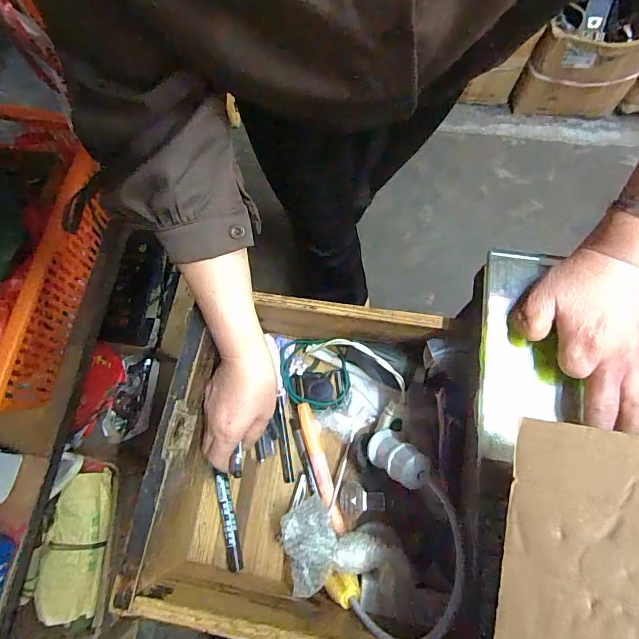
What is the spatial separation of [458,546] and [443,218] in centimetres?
107.3

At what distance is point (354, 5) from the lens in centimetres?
20.1

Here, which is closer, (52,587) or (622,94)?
(52,587)

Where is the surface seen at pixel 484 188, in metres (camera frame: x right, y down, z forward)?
(0.523, -0.415, 1.265)

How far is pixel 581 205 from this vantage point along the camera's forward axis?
4.038 feet

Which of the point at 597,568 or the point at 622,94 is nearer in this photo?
the point at 597,568

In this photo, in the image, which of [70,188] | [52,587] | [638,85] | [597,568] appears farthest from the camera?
[638,85]

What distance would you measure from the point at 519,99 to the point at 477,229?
0.490m

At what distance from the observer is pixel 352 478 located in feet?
1.457

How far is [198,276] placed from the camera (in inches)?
14.11

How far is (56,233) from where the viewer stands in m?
0.577

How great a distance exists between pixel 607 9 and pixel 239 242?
4.640 ft

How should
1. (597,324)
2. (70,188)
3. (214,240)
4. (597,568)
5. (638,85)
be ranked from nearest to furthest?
1. (597,568)
2. (597,324)
3. (214,240)
4. (70,188)
5. (638,85)

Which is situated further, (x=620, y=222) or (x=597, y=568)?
(x=620, y=222)

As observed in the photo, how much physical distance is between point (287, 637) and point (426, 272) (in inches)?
41.09

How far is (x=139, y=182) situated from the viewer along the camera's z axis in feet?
1.002

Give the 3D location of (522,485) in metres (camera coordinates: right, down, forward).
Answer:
(0.125, 0.103, 0.250)

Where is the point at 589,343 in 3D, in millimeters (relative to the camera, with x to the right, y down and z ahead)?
(186, 16, 278)

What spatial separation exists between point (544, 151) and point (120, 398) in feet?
4.896

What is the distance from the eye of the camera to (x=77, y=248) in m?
0.666

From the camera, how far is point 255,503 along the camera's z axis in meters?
0.453

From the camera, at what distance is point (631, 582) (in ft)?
0.678

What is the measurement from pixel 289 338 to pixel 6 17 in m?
0.478
